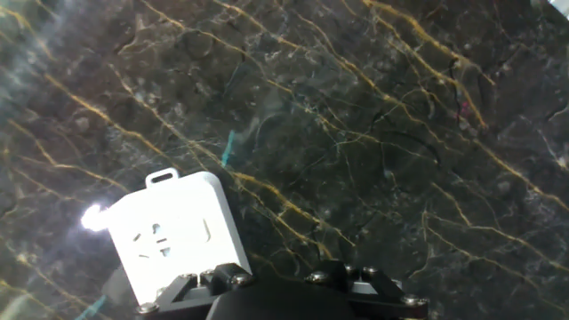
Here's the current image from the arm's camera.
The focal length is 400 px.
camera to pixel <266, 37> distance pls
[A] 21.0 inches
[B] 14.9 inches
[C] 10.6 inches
[C] 10.6 inches
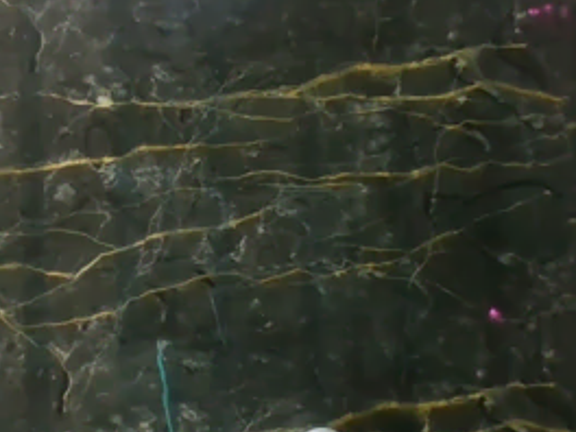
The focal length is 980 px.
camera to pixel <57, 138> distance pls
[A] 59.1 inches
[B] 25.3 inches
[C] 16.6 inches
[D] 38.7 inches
[C] 16.6 inches
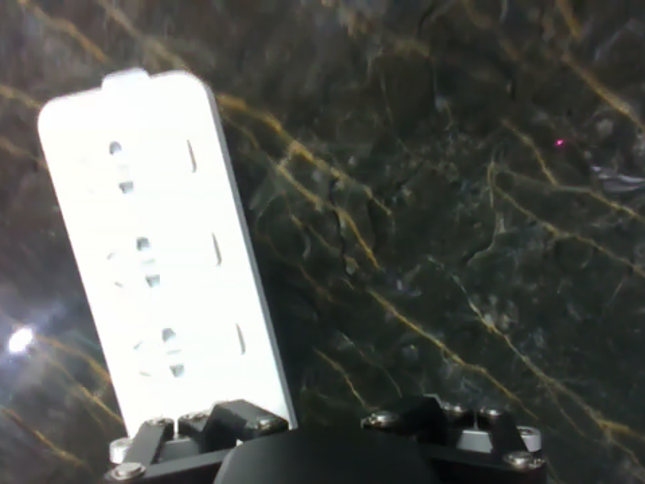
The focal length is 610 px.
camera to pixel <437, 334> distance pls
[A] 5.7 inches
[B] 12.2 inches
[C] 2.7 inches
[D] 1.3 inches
[B] 12.2 inches
